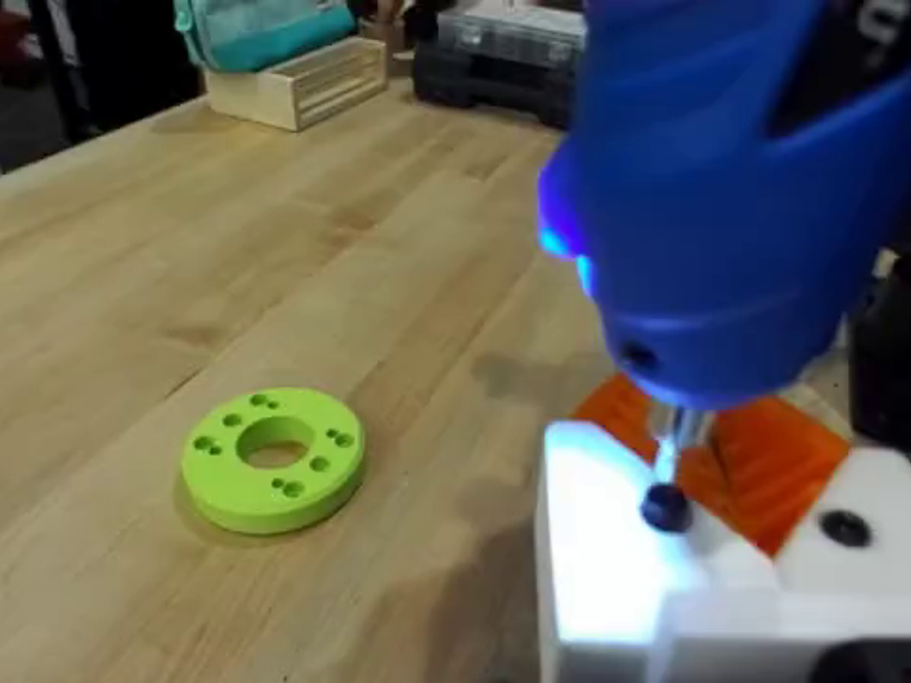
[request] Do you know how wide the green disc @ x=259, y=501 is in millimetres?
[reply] The true width of the green disc @ x=259, y=501 is 86mm.
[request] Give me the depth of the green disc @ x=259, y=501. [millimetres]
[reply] The depth of the green disc @ x=259, y=501 is 323mm.
